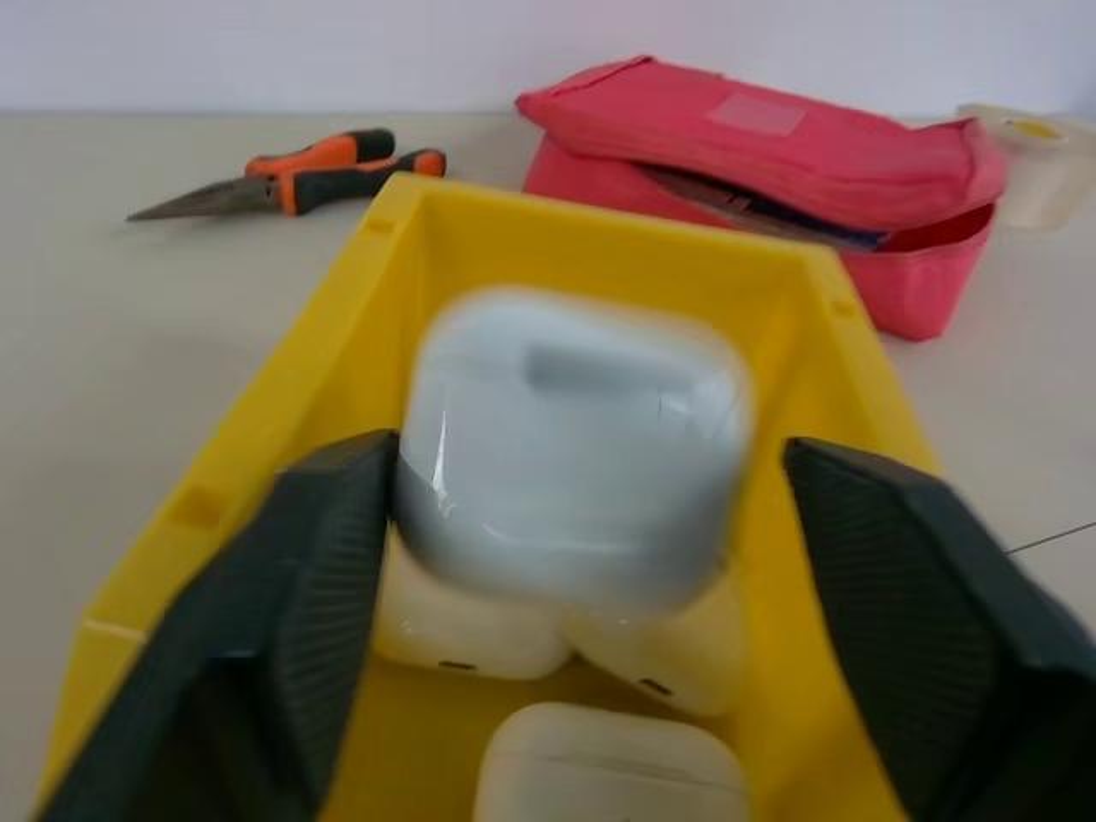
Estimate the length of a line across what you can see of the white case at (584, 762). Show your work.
Real size ≈ 4.6 cm
Opposite edges: (483, 762), (735, 762)
Size in the image = 735 − 483 = 252 px
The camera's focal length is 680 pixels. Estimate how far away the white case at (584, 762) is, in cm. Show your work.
Distance = focal length × real size ÷ size in the image = 680 × 4.6 ÷ 252 = 12.4 cm
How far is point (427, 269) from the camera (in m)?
0.20
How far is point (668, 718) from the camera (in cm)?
15.8
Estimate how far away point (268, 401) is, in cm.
11.9
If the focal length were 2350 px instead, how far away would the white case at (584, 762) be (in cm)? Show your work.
Distance = focal length × real size ÷ size in the image = 2350 × 4.6 ÷ 252 = 42.9 cm
